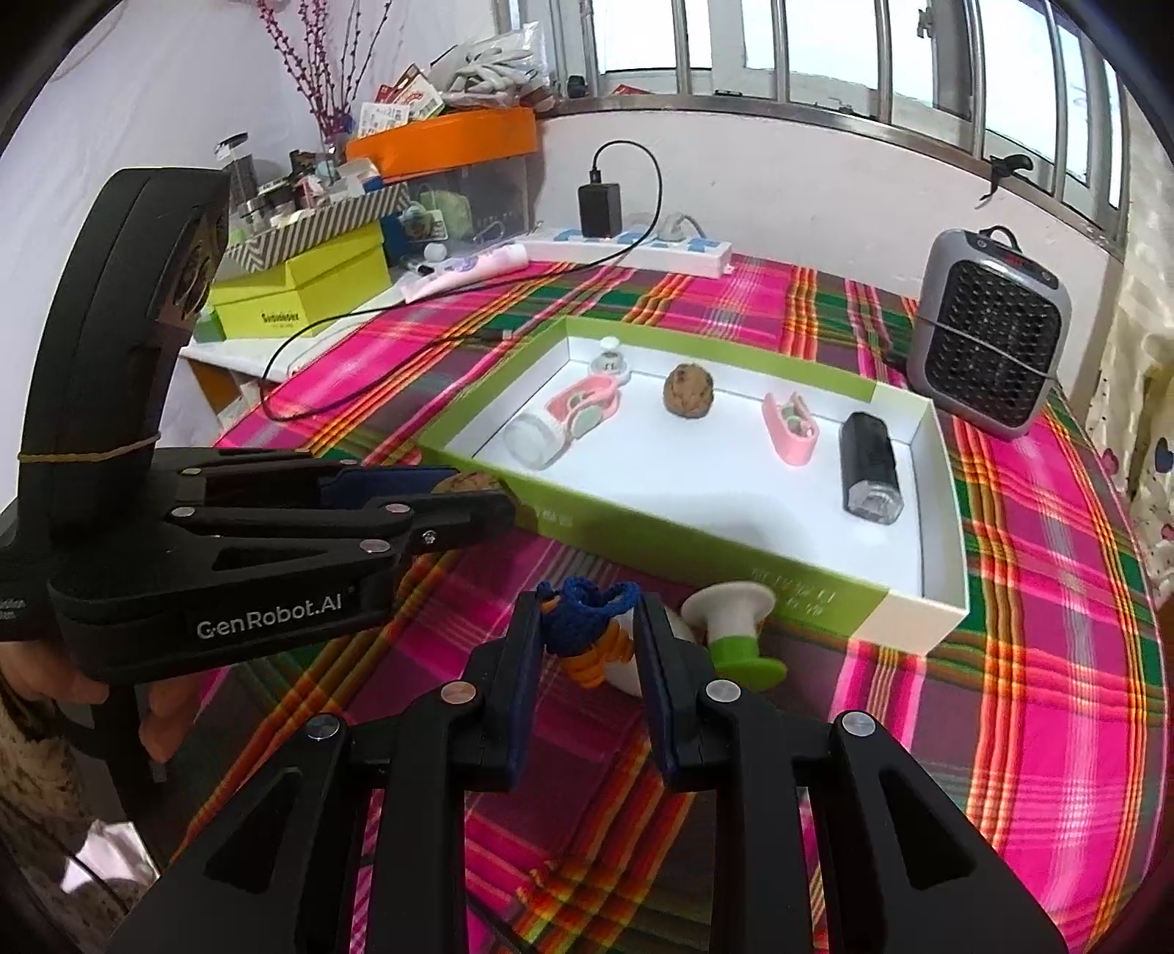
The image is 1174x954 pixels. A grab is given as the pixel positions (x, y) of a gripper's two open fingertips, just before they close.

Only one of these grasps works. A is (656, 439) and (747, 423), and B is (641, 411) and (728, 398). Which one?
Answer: B

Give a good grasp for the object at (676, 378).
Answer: [[652, 387], [723, 425]]

